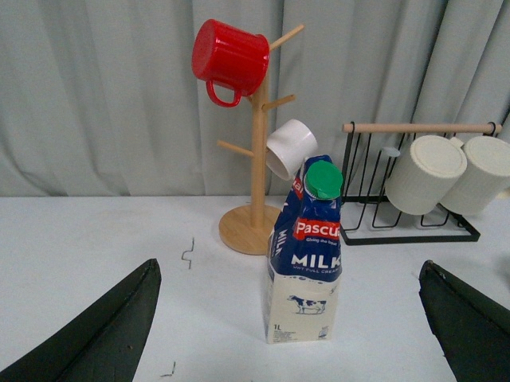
The cup is not as close as the green cap @ (323, 179) to which side edge of the photo, right or left?
Answer: right
Which side of the gripper, right or left, faces toward the green cap @ (323, 179) in the camera image?
Answer: right
